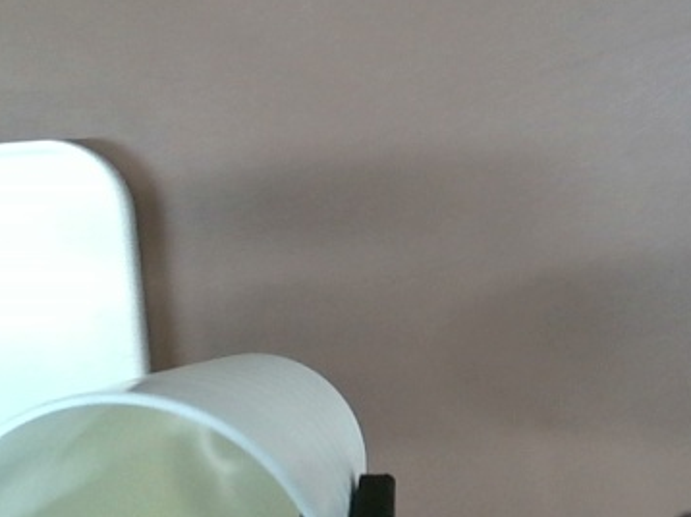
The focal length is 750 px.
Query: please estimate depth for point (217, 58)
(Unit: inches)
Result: 11.9
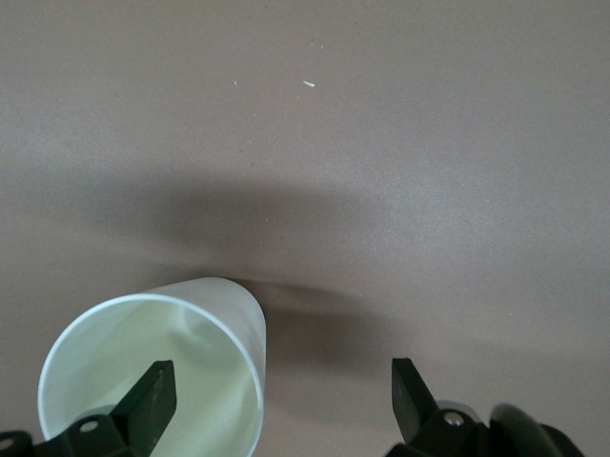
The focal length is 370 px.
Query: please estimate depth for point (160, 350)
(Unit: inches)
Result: 7.9
